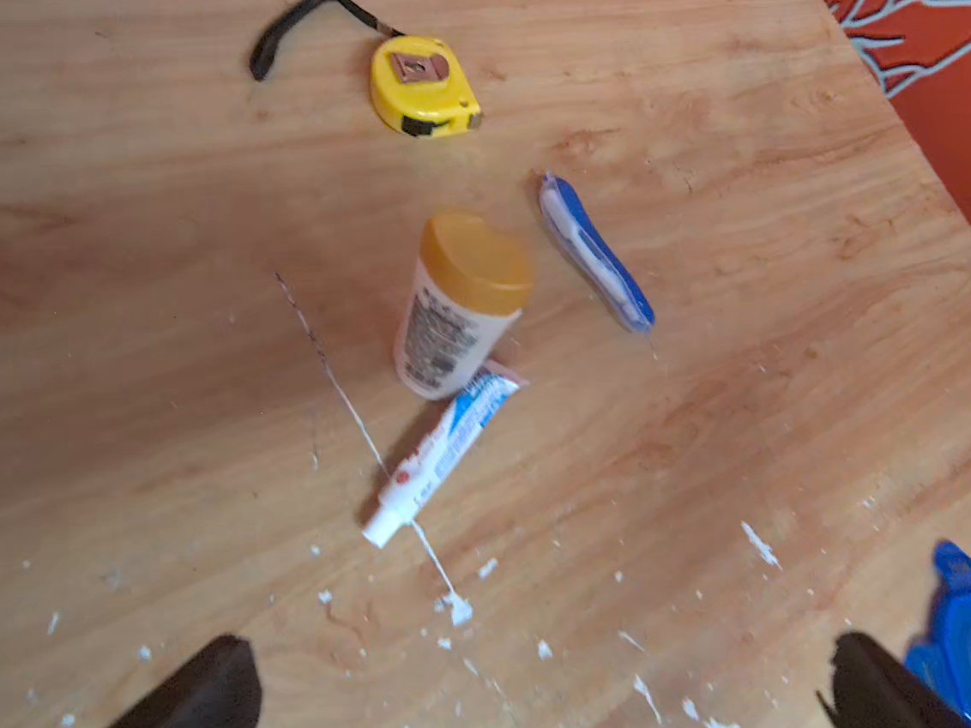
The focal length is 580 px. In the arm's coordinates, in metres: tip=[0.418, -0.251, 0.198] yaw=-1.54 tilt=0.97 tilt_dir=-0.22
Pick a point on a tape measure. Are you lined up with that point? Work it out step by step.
Tape measure: pixel (423, 98)
Spot straight below the gripper: (400, 649)
Offset right in the picture ≈ -0.019 m (measured in the arm's xy plane; from this camera angle, the point appears right of the landing spot)
Offset up in the picture ≈ 0.265 m
Picture right, in the arm's axes = (cos(yaw), sin(yaw)) = (cos(-1.54), sin(-1.54)) = (0.031, -1.000)
Picture up, in the arm's axes = (-sin(yaw), cos(yaw)) = (1.000, 0.031)
Move = offset right · picture right + offset up · picture up = -0.019 · (0.031, -1.000) + 0.265 · (1.000, 0.031) = (0.264, 0.027) m
Goal = tip + move = (0.418, -0.251) + (0.264, 0.027) = (0.682, -0.224) m
Distance to move = √(0.264² + 0.027²) = 0.265 m
Lined up (within 0.02 m)? 0.265 ≥ 0.02, so no
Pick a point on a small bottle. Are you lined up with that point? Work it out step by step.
Small bottle: pixel (474, 273)
Spot straight below the gripper: (400, 649)
Offset right in the picture ≈ -0.002 m
Offset up in the picture ≈ 0.106 m
Picture right, in the arm's axes = (cos(yaw), sin(yaw)) = (cos(-1.54), sin(-1.54)) = (0.031, -1.000)
Picture up, in the arm's axes = (-sin(yaw), cos(yaw)) = (1.000, 0.031)
Move = offset right · picture right + offset up · picture up = -0.002 · (0.031, -1.000) + 0.106 · (1.000, 0.031) = (0.106, 0.005) m
Goal = tip + move = (0.418, -0.251) + (0.106, 0.005) = (0.524, -0.246) m
Distance to move = √(0.106² + 0.005²) = 0.106 m
Lined up (within 0.02 m)? 0.106 ≥ 0.02, so no
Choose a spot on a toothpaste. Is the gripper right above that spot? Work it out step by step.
Toothpaste: pixel (479, 401)
Spot straight below the gripper: (400, 649)
Offset right in the picture ≈ 0.026 m
Offset up in the picture ≈ 0.102 m
Picture right, in the arm's axes = (cos(yaw), sin(yaw)) = (cos(-1.54), sin(-1.54)) = (0.031, -1.000)
Picture up, in the arm's axes = (-sin(yaw), cos(yaw)) = (1.000, 0.031)
Move = offset right · picture right + offset up · picture up = 0.026 · (0.031, -1.000) + 0.102 · (1.000, 0.031) = (0.103, -0.023) m
Goal = tip + move = (0.418, -0.251) + (0.103, -0.023) = (0.521, -0.274) m
Distance to move = √(0.103² + (-0.023)²) = 0.106 m
Lined up (within 0.02 m)? 0.106 ≥ 0.02, so no
